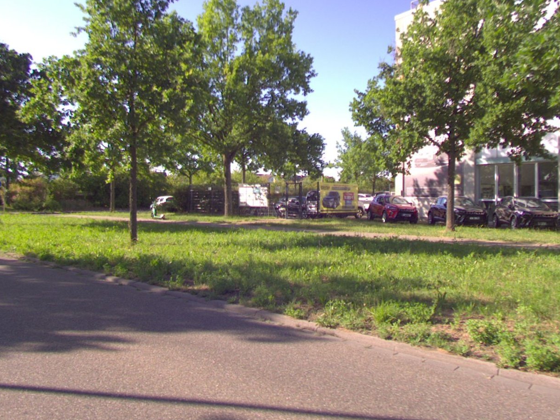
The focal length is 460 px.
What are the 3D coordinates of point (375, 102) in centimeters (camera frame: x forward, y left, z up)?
(2029, -426, 462)

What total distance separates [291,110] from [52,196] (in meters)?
35.5

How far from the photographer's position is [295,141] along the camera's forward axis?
24.4 m

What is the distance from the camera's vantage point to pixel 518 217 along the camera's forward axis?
20.6 meters

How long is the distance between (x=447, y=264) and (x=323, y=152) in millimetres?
15806

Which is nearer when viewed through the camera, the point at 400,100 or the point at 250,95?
the point at 400,100

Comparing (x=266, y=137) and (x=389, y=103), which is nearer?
(x=389, y=103)

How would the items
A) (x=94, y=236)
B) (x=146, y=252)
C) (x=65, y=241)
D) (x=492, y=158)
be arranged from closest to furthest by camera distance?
(x=146, y=252) → (x=65, y=241) → (x=94, y=236) → (x=492, y=158)

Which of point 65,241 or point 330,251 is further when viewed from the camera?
point 65,241

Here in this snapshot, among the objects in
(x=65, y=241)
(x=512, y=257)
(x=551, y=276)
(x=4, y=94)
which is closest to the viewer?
(x=551, y=276)

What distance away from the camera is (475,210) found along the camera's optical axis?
22.7m

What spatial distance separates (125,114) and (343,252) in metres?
7.97

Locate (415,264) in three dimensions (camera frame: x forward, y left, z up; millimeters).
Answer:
(9560, -2768, -1077)

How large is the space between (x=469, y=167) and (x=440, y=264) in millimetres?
18838

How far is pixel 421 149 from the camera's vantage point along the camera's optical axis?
55.6 feet

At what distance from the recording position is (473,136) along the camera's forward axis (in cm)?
1665

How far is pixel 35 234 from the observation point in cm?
1827

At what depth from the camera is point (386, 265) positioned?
979cm

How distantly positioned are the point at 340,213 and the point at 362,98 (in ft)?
27.2

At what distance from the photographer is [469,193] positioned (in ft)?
86.6

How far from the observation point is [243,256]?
11735mm

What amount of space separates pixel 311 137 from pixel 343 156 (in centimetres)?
2914

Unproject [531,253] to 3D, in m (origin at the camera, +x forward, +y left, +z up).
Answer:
(11.65, -6.24, -1.04)
